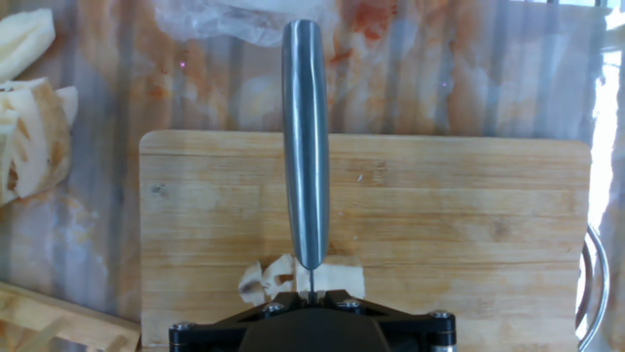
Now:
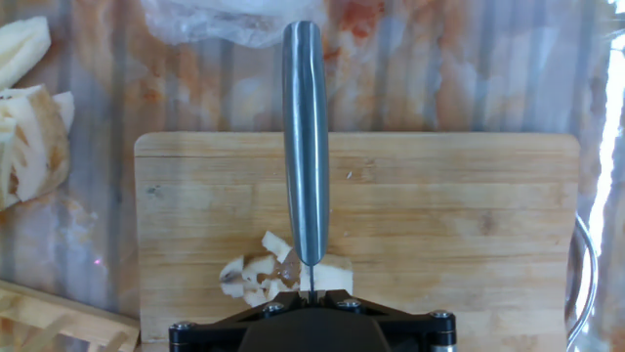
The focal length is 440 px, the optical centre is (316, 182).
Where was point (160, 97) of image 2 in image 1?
[167, 94]
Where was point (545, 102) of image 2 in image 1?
[556, 108]
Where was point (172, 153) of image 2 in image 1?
[178, 151]
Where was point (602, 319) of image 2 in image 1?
[612, 328]
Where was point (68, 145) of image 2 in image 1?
[70, 141]
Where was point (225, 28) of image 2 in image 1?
[235, 26]
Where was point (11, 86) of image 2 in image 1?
[12, 78]
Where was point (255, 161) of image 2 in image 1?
[264, 162]
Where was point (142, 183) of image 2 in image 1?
[146, 181]
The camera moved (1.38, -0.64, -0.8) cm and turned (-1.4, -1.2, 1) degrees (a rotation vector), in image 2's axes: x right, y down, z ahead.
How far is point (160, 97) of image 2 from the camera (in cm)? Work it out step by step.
Match in image 1: (167, 94)
Lens distortion: small
Without the rotation = (167, 94) rotated by (1.4, 1.2, -1) degrees = (175, 86)
Disparity in x = 175 - 160 = 15 px
Pixels from centre = 175 - 316 = -141 px
Depth = (focal length * move right - pixels from centre * move ahead) / disparity = (440 * 1.38 - (-141) * (-0.8)) / 15 = (607.2 - 112.8) / 15 = 494.4 / 15 = 33.0 cm
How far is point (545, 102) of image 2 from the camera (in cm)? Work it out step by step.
Match in image 1: (556, 108)
Lens distortion: small
Without the rotation = (556, 108) rotated by (1.4, 1.2, -1) degrees = (568, 92)
Disparity in x = 568 - 545 = 23 px
Pixels from centre = 568 - 316 = 252 px
Depth = (focal length * move right - pixels from centre * move ahead) / disparity = (440 * 1.38 - 252 * (-0.8)) / 23 = (607.2 - (-201.6)) / 23 = 808.8 / 23 = 35.2 cm
